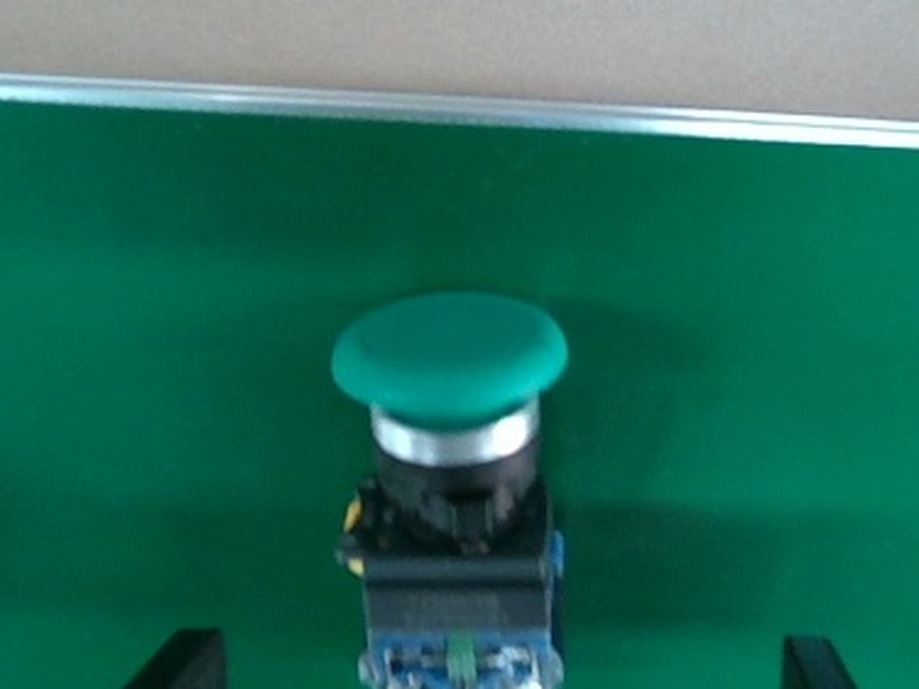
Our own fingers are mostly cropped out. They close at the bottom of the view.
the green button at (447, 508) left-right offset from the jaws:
Left: 0.4 in
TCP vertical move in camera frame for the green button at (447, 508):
Up
